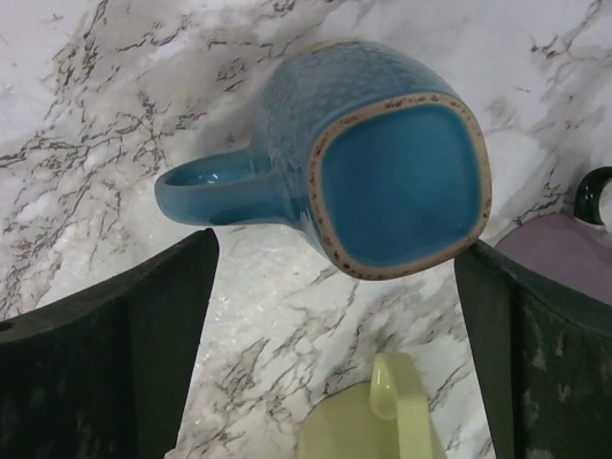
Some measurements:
In the picture, if the purple mug at (602, 259) slid a little to the right, would the sideways gap between the purple mug at (602, 259) and the blue mug at (370, 173) widen?
Answer: yes
Does the blue mug at (370, 173) fall short of being as far from the camera as the yellow mug at (366, 431)?
Answer: yes
Held up as a printed transparency and seen from its reverse side, which side of the purple mug at (602, 259) would the blue mug at (370, 173) be on, right or left?
Answer: right
Suppose a cable pulls the yellow mug at (366, 431) and the blue mug at (370, 173) toward the lens at the same speed. Does the yellow mug at (366, 431) arrive first?
Answer: no
